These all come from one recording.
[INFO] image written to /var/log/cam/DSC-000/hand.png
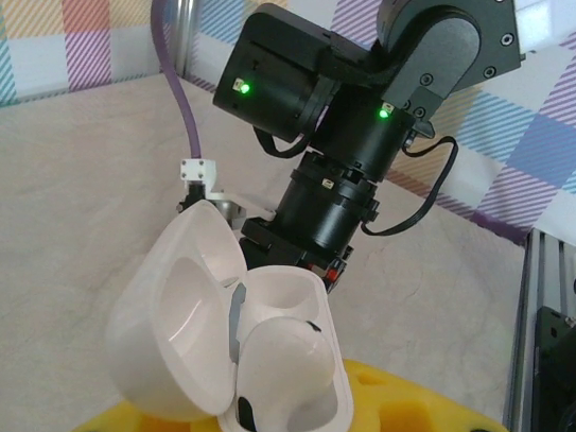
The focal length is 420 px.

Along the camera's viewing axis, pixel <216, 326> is 7.2 centimeters out.
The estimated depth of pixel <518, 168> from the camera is 65.8 centimeters.
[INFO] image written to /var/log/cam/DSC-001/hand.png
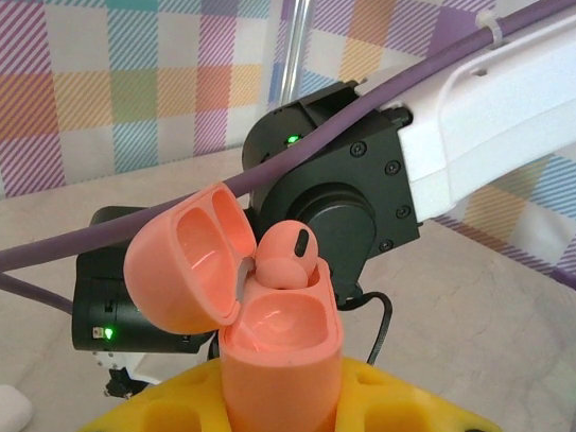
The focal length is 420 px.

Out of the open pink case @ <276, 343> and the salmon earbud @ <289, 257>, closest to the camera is the open pink case.
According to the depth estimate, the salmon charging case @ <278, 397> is 6.2 centimeters from the camera.
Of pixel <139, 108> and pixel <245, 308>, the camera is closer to pixel <245, 308>.
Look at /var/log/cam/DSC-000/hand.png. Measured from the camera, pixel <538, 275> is 57.2 centimeters away.
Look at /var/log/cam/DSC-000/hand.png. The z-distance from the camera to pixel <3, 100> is 58.8 centimeters.
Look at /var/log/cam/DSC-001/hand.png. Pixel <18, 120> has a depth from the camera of 57.6 centimeters.
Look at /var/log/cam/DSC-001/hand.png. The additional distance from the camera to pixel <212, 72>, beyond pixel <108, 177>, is 11.8 centimeters.
